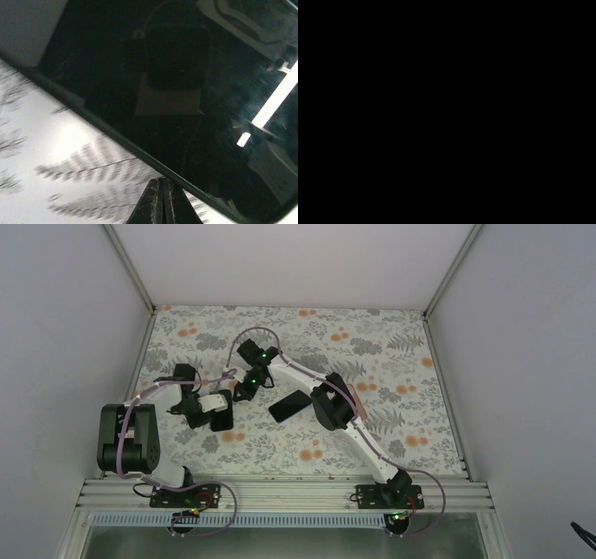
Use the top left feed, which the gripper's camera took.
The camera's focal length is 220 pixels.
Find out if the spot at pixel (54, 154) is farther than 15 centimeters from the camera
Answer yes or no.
no
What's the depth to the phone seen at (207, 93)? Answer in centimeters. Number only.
8.1
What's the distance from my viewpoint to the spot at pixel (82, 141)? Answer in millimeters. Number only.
94
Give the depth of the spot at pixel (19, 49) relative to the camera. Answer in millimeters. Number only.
81
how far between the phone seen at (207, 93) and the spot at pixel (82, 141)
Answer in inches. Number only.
2.2
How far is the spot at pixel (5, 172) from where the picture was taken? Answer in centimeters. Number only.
9.9
